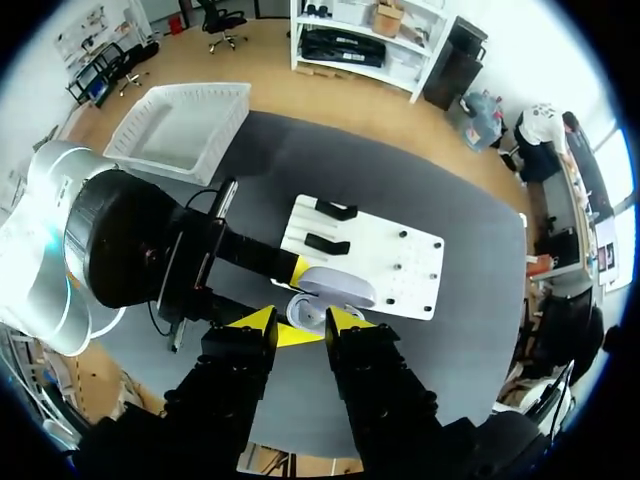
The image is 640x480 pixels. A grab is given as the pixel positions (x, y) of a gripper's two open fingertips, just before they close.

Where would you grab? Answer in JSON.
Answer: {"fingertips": [[322, 259], [328, 234]]}

